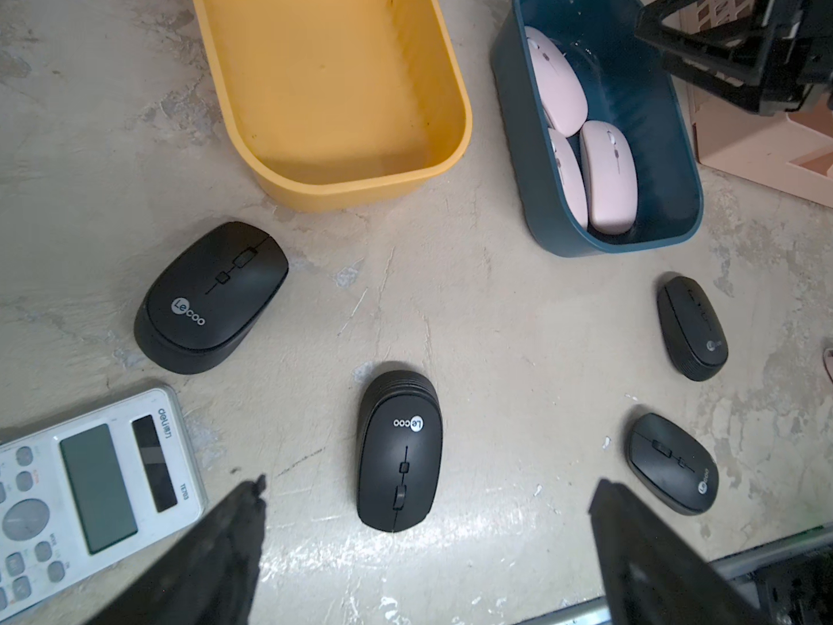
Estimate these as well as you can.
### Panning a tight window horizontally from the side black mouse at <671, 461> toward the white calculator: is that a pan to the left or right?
Left

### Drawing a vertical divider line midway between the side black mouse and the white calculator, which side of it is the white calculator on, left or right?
Left

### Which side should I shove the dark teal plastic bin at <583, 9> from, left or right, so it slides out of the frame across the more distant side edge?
Right

